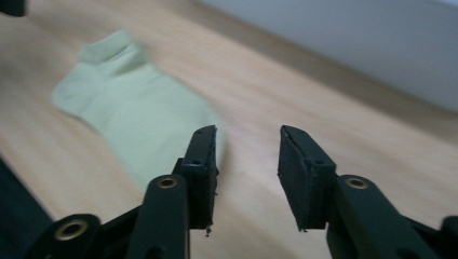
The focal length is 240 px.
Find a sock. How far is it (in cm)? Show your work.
Pixel: (145, 112)
Opposite edges: (110, 147), (175, 79)
Span in pixels = √((175 - 110)² + (147 - 79)²) = 94 px
True span ≈ 8.1 cm
Distance from the camera = focal length · true span / span in pixels = 240 · 8.1 / 94 = 20.7 cm
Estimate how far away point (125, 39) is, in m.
0.249
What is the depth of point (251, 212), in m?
0.156
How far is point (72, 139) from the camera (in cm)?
20.3
